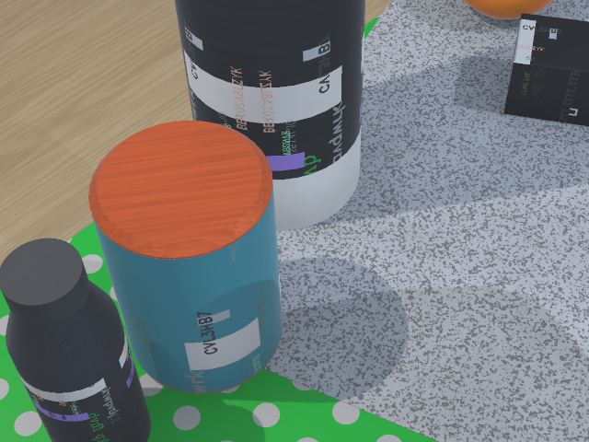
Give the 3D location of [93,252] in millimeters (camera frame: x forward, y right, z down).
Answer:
(494, -105, 17)

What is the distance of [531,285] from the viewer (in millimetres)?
472

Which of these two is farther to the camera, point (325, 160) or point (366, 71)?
point (366, 71)

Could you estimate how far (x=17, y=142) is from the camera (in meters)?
1.886

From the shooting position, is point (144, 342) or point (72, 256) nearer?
point (72, 256)

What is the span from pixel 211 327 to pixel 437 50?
27.7cm

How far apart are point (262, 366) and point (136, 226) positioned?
11.2 cm

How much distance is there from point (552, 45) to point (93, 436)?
1.067 feet

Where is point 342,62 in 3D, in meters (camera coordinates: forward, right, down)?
(0.430, 0.022, -0.072)

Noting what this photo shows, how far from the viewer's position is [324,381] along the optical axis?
17.33 inches

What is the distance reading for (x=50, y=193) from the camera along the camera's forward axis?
5.884ft

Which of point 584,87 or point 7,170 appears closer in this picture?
point 584,87

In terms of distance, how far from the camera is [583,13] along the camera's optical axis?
608 millimetres

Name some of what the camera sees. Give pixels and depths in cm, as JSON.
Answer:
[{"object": "can", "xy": [191, 252], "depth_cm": 35.5}]

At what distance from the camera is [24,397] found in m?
0.440

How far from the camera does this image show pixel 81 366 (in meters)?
0.351

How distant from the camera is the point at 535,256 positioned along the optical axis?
1.586 feet

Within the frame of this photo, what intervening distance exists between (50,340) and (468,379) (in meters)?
0.197
